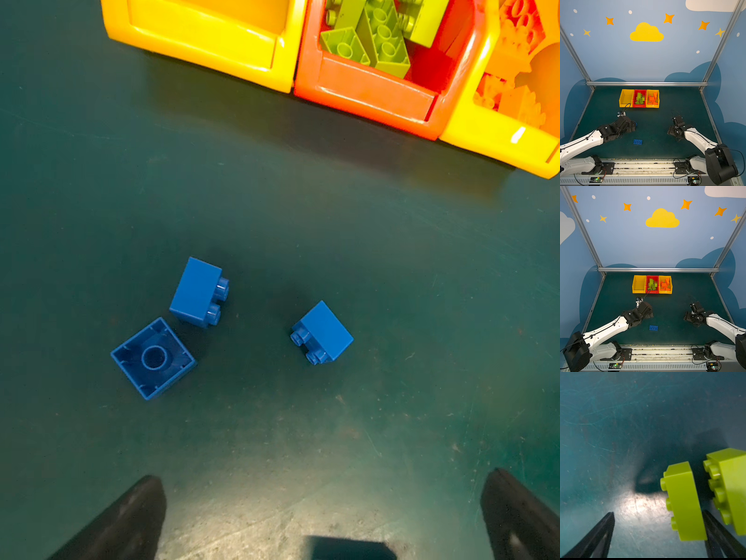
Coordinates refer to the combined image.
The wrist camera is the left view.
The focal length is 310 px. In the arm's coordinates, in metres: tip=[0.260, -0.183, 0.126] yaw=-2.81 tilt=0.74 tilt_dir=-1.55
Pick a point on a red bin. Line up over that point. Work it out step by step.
Red bin: pixel (371, 92)
Going straight down, the gripper lands at: (267, 428)
Error right in the picture ≈ 0.062 m
Error up in the picture ≈ 0.218 m
Picture right, in the arm's axes = (cos(yaw), sin(yaw)) = (cos(-2.81), sin(-2.81)) = (-0.946, -0.326)
Picture up, in the arm's axes = (-sin(yaw), cos(yaw)) = (0.326, -0.946)
Move = error right × picture right + error up × picture up = 0.062 × (-0.946, -0.326) + 0.218 × (0.326, -0.946) = (0.012, -0.226) m
New position = tip + move = (0.260, -0.183) + (0.012, -0.226) = (0.272, -0.409) m
Length of the move = √(0.012² + (-0.226)²) = 0.226 m
Lined up to begin with (within 0.02 m)? 0.226 ≥ 0.02, so no
